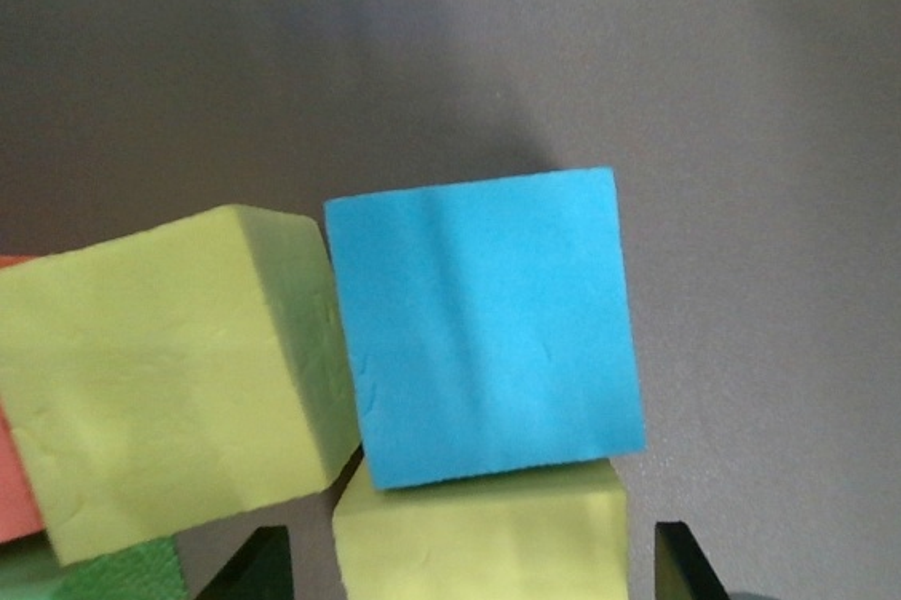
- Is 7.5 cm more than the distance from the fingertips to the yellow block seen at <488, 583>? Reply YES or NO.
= YES.
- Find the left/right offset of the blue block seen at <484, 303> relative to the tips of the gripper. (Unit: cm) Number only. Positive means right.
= 0.4
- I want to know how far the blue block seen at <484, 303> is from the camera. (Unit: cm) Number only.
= 12.7
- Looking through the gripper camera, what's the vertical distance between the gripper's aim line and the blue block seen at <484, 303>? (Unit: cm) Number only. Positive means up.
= 6.4
